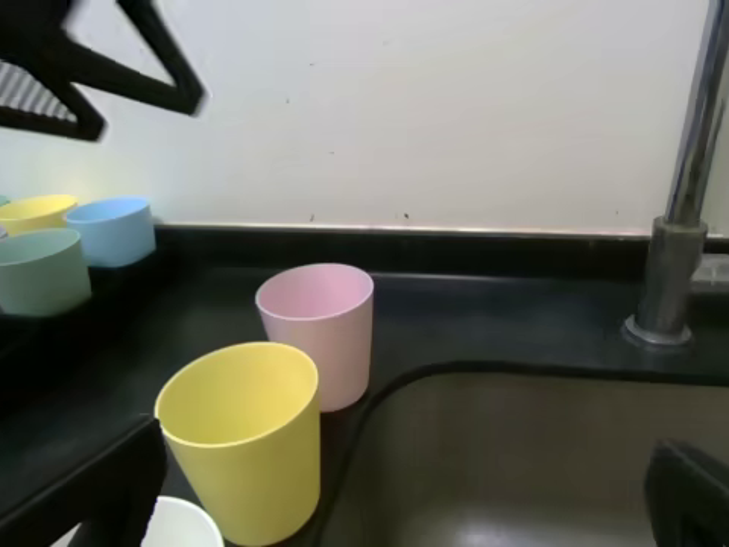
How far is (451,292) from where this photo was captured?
0.471 m

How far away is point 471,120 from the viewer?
46.0cm

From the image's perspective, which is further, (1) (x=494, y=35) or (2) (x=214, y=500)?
(1) (x=494, y=35)

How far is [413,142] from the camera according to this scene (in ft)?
1.578

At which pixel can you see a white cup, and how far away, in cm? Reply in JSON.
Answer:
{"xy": [183, 526], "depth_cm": 25.9}

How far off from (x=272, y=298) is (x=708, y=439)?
0.291 m

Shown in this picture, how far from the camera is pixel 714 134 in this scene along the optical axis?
12.79 inches

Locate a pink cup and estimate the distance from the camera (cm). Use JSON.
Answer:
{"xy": [319, 333], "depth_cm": 30.2}

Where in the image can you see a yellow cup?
(243, 433)

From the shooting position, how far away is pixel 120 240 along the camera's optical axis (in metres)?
0.488

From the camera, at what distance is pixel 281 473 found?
22.9cm

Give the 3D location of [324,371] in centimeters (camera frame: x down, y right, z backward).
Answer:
(6.2, -2.5, -31.8)

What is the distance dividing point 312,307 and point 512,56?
282mm

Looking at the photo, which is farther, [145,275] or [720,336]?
[145,275]

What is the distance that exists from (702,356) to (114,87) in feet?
1.339

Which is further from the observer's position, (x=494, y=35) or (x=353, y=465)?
(x=494, y=35)

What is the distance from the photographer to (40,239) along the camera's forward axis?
46.1cm

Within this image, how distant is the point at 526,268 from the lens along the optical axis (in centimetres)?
48.6

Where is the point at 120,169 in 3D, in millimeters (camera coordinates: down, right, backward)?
(-113, -263, -561)

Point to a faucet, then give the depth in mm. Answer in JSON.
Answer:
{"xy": [696, 183], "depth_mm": 338}

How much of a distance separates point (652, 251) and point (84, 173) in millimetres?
576
